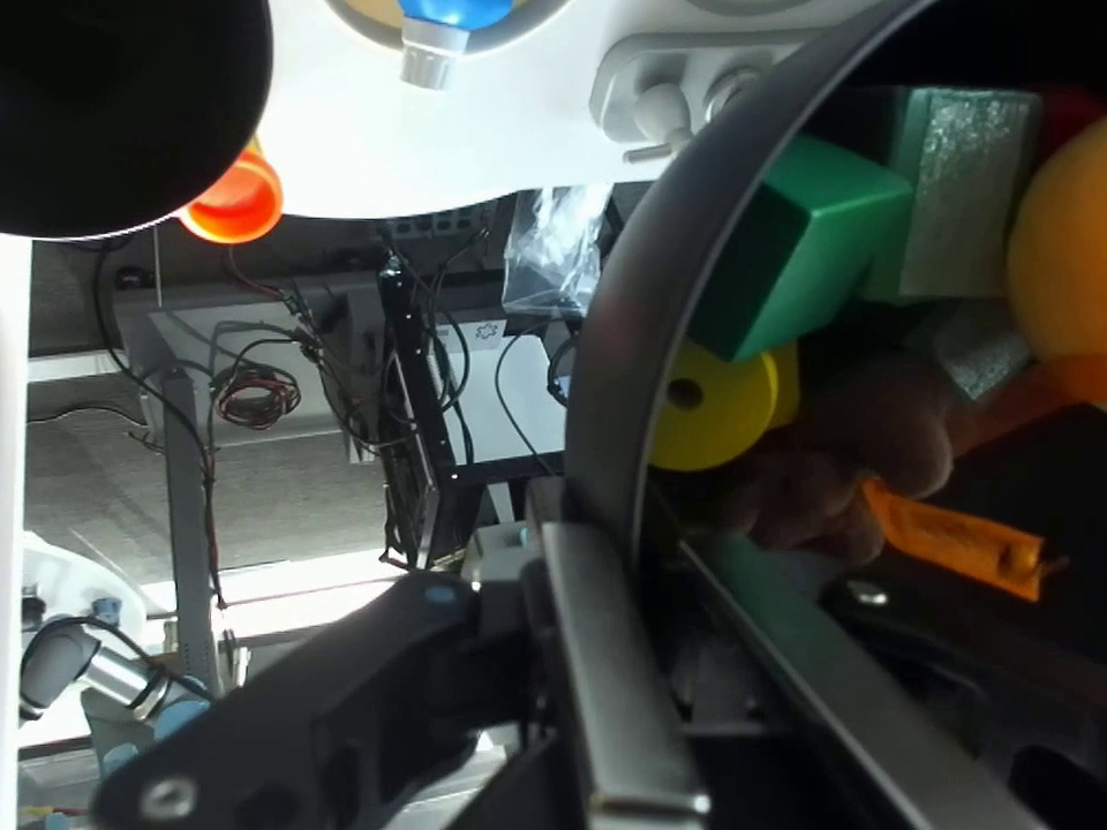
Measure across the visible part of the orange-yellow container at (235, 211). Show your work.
Actual span ≈ 4.8 cm
Edges: (205, 238), (275, 172)
Span in the image = sqrt((275 - 205)^2 + (238 - 172)^2) = 96 px
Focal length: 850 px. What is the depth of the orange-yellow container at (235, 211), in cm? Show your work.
Depth = focal length * actual span / span in the image = 850 * 4.8 / 96 = 42.5 cm
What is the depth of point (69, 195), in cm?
34.5
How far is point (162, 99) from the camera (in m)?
0.351
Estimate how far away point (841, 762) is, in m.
0.084
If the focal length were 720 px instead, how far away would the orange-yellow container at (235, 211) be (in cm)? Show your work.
Depth = focal length * actual span / span in the image = 720 * 4.8 / 96 = 36.0 cm
